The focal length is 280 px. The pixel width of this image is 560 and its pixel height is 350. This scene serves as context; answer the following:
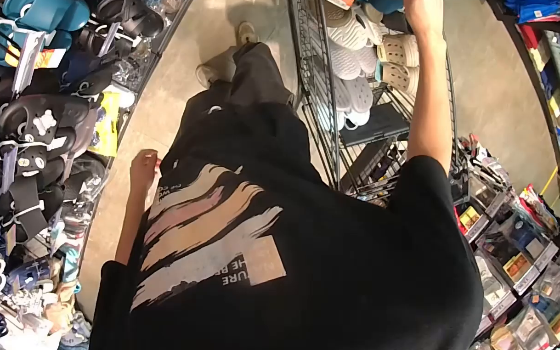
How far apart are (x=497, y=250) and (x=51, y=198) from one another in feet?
5.10

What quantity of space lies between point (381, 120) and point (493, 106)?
1631 mm

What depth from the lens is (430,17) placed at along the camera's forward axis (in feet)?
1.19

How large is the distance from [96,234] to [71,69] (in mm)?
1481

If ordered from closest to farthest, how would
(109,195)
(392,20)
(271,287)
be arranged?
(271,287), (392,20), (109,195)

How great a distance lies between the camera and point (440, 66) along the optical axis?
0.39m

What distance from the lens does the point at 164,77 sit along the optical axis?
131.7 centimetres

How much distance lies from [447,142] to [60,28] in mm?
855

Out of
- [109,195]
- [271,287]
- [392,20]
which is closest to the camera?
[271,287]

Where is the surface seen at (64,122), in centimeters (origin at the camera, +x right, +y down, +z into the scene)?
(-53.9, -11.5, 54.7)

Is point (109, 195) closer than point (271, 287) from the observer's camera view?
No

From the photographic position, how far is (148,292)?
248mm

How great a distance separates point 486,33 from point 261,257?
2276 mm

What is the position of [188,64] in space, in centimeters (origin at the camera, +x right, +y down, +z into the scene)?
(-47.0, -56.2, 132.3)

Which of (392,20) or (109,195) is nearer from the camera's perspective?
(392,20)

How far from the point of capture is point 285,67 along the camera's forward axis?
142.3 centimetres

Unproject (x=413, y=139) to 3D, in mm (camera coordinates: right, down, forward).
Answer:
(222, -53, 430)

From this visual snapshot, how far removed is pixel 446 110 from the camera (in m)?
0.40

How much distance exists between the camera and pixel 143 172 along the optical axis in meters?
0.62

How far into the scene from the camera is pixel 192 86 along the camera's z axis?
1356 mm

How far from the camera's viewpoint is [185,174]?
0.40 m

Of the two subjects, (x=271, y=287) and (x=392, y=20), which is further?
(x=392, y=20)

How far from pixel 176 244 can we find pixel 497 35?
8.004 feet
